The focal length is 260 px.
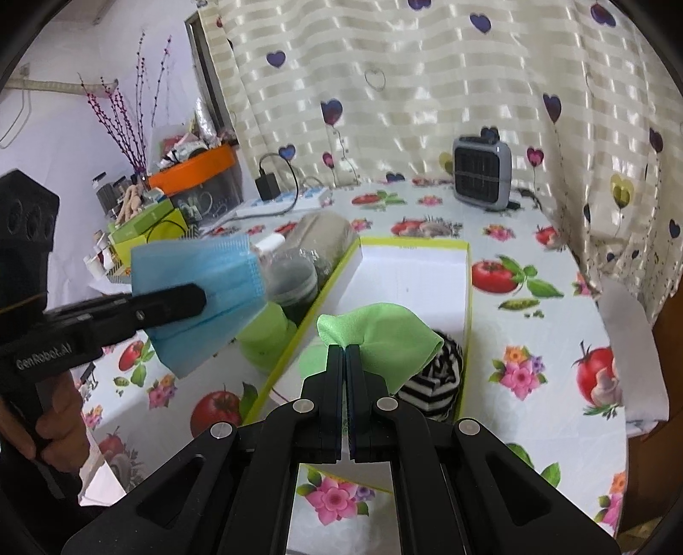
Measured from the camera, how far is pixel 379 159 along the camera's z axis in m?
0.574

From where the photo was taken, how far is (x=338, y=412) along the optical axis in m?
0.077

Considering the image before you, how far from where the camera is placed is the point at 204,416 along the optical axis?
22.0cm

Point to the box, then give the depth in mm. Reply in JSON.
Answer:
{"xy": [414, 273], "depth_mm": 319}

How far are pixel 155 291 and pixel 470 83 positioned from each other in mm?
615

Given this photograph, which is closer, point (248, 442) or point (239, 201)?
point (248, 442)

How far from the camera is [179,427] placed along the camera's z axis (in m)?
0.211

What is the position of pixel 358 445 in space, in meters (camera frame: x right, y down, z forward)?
(0.005, 0.045, 0.064)

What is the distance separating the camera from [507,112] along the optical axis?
38.0 centimetres

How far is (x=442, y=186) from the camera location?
1.767 ft

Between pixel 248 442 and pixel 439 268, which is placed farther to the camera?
pixel 439 268

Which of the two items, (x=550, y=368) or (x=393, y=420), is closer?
(x=393, y=420)

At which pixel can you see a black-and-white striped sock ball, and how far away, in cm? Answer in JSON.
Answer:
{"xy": [435, 379], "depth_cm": 17.1}

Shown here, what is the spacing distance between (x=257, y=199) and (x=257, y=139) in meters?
0.183

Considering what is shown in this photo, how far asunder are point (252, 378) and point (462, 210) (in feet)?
1.428

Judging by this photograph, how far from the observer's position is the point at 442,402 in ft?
0.521

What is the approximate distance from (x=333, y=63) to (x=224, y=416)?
0.649 metres

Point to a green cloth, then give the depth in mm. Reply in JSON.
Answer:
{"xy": [379, 337], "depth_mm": 129}

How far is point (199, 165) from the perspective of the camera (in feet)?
1.904

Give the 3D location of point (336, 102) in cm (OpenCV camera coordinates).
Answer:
(-0.8, -41.3, 48.6)
